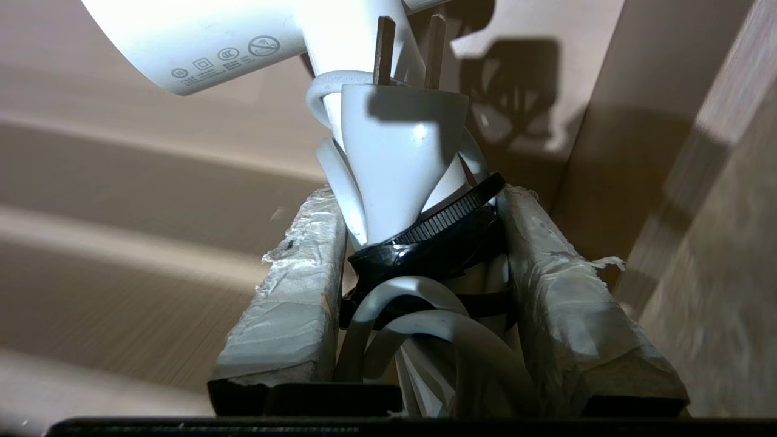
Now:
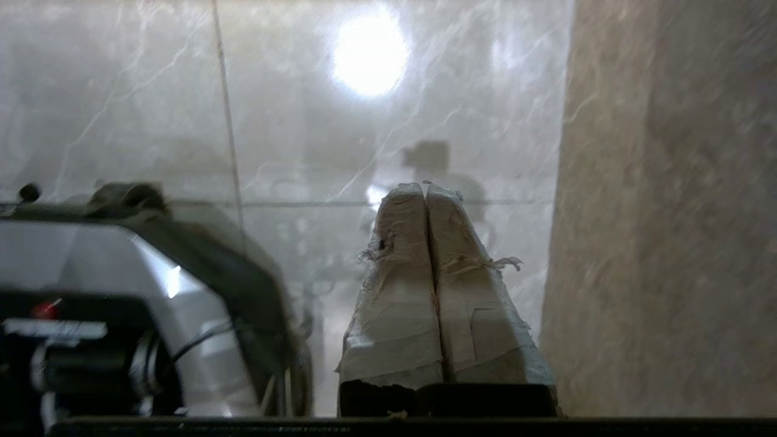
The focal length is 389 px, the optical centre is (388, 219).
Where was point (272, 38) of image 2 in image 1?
out of view
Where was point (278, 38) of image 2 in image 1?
out of view
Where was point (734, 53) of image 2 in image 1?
out of view
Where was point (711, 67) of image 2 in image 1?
out of view
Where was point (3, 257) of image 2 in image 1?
out of view
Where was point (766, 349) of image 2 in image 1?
out of view
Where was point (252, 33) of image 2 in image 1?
out of view
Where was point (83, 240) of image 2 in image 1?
out of view
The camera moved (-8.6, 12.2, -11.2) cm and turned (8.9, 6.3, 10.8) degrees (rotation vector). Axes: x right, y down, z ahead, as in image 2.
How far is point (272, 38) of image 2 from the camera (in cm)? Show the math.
In image 1: out of view, so can't triangulate
Depth: about 60.7 cm
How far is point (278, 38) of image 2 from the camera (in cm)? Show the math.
In image 1: out of view, so can't triangulate
Depth: about 60.7 cm
